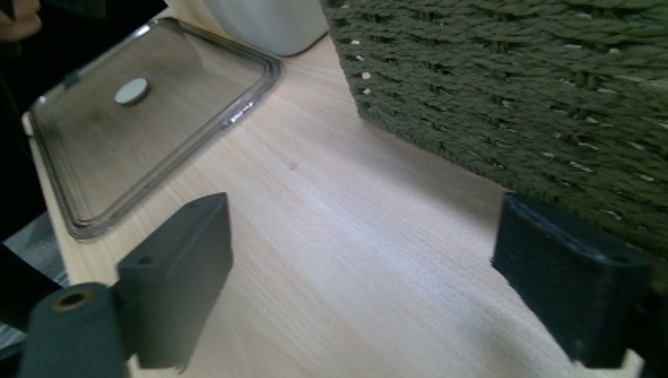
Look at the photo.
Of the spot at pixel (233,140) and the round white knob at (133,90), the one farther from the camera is the round white knob at (133,90).
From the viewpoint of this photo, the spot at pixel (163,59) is 37.2 cm away.
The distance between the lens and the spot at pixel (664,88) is 8.6 cm.
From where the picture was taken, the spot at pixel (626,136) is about 10.1 cm away.
